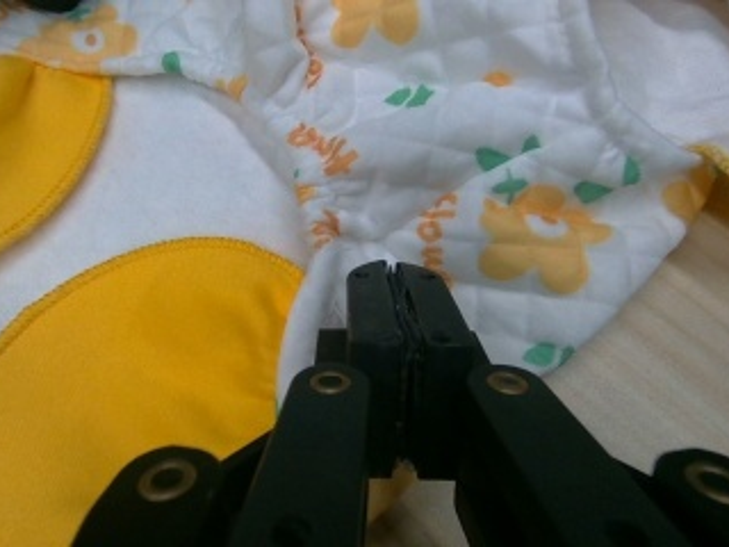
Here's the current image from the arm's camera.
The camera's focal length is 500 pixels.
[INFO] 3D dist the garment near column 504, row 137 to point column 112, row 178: 100 mm.
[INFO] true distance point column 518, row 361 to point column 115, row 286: 90 mm.
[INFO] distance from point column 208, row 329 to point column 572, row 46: 103 mm.
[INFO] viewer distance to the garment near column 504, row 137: 127 mm.
